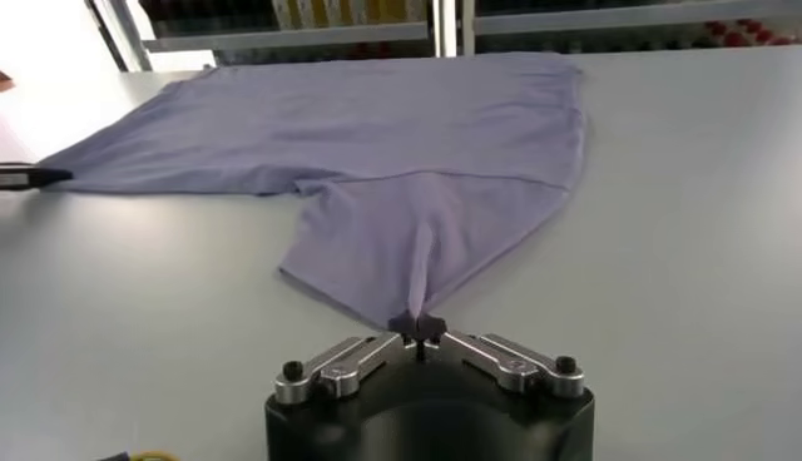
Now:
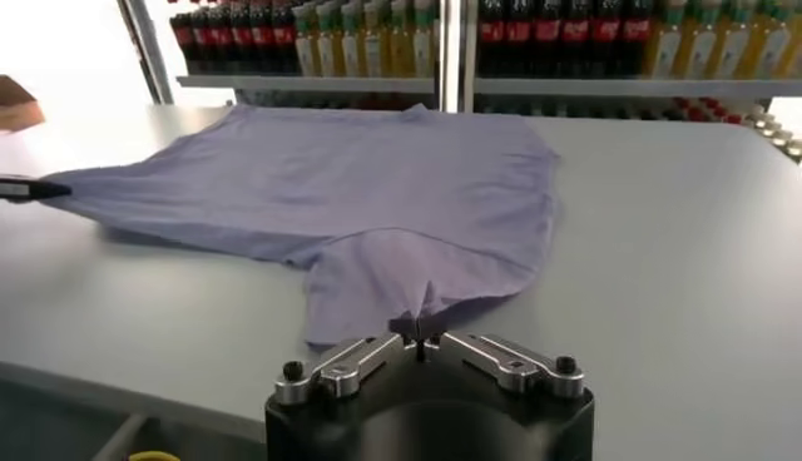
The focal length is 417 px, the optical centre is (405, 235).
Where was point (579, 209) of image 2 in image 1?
[614, 175]
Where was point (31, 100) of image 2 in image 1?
[8, 80]
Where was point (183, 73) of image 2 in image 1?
[150, 36]
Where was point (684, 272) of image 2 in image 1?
[773, 261]
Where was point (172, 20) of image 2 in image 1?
out of view
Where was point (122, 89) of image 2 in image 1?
[98, 60]
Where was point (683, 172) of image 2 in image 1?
[747, 114]
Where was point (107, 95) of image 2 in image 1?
[83, 68]
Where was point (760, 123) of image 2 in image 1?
out of view
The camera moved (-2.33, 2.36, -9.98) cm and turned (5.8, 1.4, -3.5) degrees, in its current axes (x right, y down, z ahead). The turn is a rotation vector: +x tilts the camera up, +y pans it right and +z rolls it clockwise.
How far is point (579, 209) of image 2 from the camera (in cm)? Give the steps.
In image 1: (614, 175)
Lens distortion: small
Without the rotation = (614, 175) rotated by (-5.8, -1.4, 3.5) degrees = (602, 230)
Parallax in x = 602 - 579 = 23 px
Pixels from centre = 602 - 405 = 197 px
Depth = (focal length · move right - pixels from centre · move ahead) / parallax = (417 · (-2.33) - 197 · (-9.98)) / 23 = (-971.61 - (-1966.06)) / 23 = 994.45 / 23 = 43.2 cm
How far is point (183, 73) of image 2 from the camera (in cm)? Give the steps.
In image 1: (150, 36)
Lens distortion: small
Without the rotation = (150, 36) rotated by (-5.8, -1.4, 3.5) degrees = (158, 68)
Parallax in x = 158 - 183 = -25 px
Pixels from centre = 158 - 405 = -247 px
Depth = (focal length · move right - pixels from centre · move ahead) / parallax = (417 · (-2.33) - (-247) · (-9.98)) / (-25) = (-971.61 - 2465.06) / (-25) = -3436.67 / (-25) = 137.5 cm
